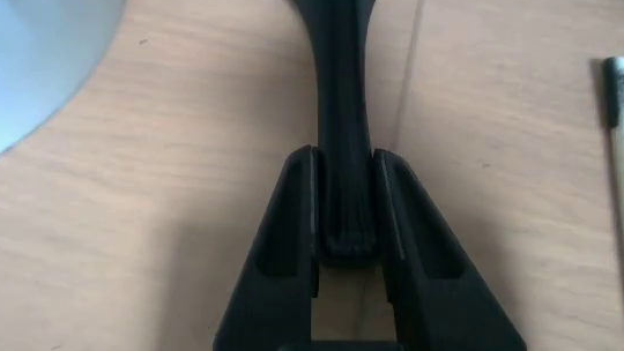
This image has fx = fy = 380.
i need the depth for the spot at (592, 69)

156mm

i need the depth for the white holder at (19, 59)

132mm

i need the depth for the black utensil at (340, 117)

133mm

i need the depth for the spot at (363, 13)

147mm

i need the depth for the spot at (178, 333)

119mm

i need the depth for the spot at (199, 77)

154mm

